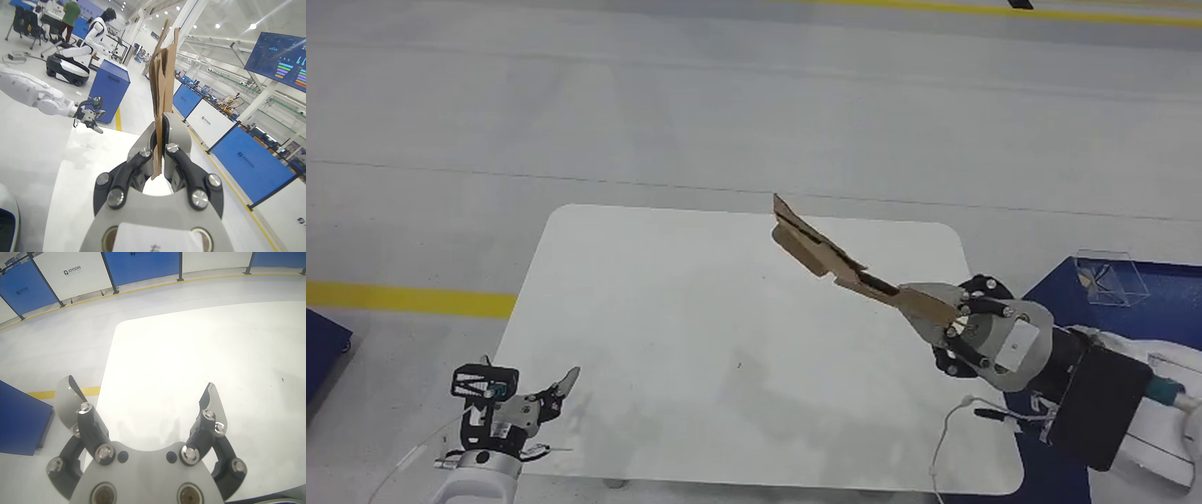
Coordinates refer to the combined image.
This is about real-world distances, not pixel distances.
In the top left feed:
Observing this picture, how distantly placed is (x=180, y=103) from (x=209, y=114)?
1.571 meters

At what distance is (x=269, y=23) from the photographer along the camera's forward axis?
2.824 meters

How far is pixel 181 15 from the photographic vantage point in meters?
3.826

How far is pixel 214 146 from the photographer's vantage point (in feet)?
11.191

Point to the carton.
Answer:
[162, 71]

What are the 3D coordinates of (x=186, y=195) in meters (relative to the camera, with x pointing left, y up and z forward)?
(-0.015, -0.039, 0.061)

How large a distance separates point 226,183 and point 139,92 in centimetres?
393.7

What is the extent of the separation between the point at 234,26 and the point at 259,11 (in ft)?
4.270

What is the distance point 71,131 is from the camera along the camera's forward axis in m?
0.653

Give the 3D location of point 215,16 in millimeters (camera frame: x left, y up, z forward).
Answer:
(-2217, 4084, 4146)

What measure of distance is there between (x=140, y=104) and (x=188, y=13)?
140.27 inches

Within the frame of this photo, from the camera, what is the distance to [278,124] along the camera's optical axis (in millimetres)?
3656

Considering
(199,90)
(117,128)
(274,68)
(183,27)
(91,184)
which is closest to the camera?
(91,184)

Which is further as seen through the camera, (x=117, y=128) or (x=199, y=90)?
(x=199, y=90)

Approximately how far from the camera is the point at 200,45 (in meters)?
5.852

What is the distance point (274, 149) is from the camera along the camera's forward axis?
8.968 feet

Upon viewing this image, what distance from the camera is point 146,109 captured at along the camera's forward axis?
355.9cm

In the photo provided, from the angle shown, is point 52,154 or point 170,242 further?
point 52,154
